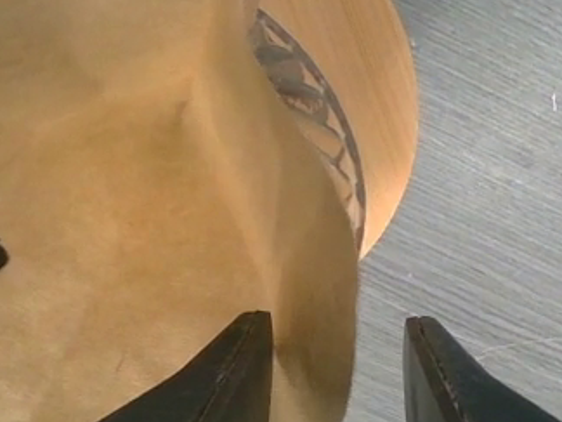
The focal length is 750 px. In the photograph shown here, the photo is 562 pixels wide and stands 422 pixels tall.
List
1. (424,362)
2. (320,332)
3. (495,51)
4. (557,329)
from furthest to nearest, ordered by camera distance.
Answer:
(557,329) → (495,51) → (320,332) → (424,362)

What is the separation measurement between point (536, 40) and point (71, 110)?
225mm

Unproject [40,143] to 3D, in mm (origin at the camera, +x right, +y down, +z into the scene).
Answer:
(-48, -13, 157)

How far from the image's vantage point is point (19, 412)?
16.2 cm

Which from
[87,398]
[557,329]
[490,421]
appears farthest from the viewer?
[557,329]

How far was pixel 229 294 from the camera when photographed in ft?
0.539

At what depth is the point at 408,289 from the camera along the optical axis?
14.48 inches

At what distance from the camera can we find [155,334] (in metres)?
0.166

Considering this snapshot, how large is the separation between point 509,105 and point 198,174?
0.204 metres

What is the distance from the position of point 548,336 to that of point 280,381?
0.258 meters

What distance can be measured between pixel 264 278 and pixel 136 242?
30 millimetres

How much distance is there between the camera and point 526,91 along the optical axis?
323 millimetres

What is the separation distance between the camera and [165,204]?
0.544 ft

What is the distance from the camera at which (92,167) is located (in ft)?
0.532

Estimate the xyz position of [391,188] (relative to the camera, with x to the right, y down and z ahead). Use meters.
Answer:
(0.029, -0.006, 0.196)

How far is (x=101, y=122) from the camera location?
6.22 inches

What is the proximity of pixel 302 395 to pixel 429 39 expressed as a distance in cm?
21.4

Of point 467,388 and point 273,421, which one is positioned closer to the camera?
point 467,388

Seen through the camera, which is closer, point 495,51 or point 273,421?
point 273,421

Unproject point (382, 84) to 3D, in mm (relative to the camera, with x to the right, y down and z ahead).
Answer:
(25, -31, 184)

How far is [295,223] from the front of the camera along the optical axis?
0.451 ft

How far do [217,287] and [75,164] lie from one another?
0.039 meters

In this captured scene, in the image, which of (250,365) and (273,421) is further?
(273,421)
